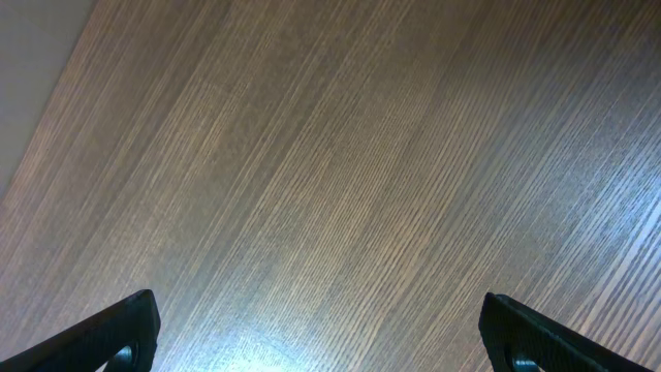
> Tell me how far into the scene pixel (x=479, y=146) sits, measured from the camera.
(1) 26.1 cm
(2) 69.0 cm
(3) 42.5 cm
(1) 26.1 cm
> Report the point-to-point distance between pixel (x=464, y=62) and pixel (x=400, y=261).
(1) 27.7 cm
(2) 16.8 cm
(2) 16.8 cm
> Let me know the depth of pixel (x=334, y=304).
(1) 27.5 cm
(2) 17.2 cm
(1) 27.5 cm
> What's the z-distance of pixel (x=411, y=321) from the camera?
(1) 11.9 cm
(2) 17.7 cm
(3) 26.2 cm
(4) 39.0 cm
(3) 26.2 cm
> For the log: distance between pixel (x=507, y=259) and pixel (x=479, y=146)?
(1) 8.9 cm
(2) 19.4 cm
(1) 8.9 cm
> Estimate the camera's range to pixel (x=507, y=259).
(1) 54.8 cm
(2) 25.2 cm
(2) 25.2 cm
